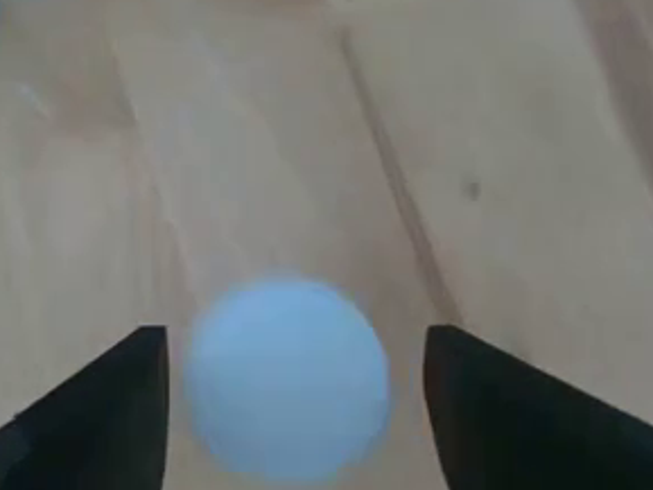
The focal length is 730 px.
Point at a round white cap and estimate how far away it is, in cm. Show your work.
Pixel: (285, 373)
Endpoints: (288, 278), (288, 484)
Size in pixels = 484 − 278 = 206 px
Physical size ≈ 2.5 cm
Distance from the camera = focal length × physical size ÷ size in pixels = 730 × 2.5 ÷ 206 = 8.9 cm
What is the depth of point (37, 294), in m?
0.161
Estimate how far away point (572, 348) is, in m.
0.141
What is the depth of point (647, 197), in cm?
14.1
